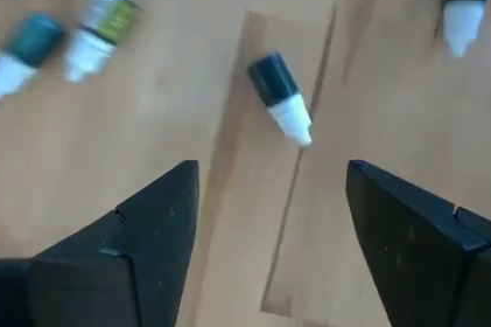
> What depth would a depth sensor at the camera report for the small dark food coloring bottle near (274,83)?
Maybe 18.4 cm.
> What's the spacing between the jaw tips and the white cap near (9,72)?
About 14.7 cm straight-line.
